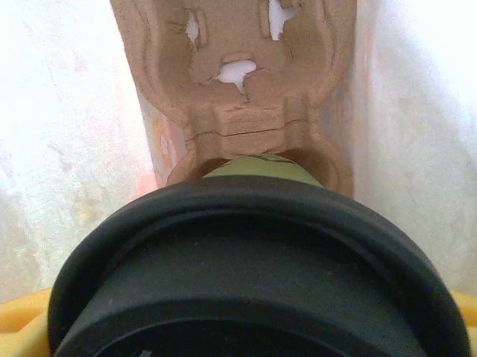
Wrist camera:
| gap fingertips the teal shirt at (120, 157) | Not in this picture. |
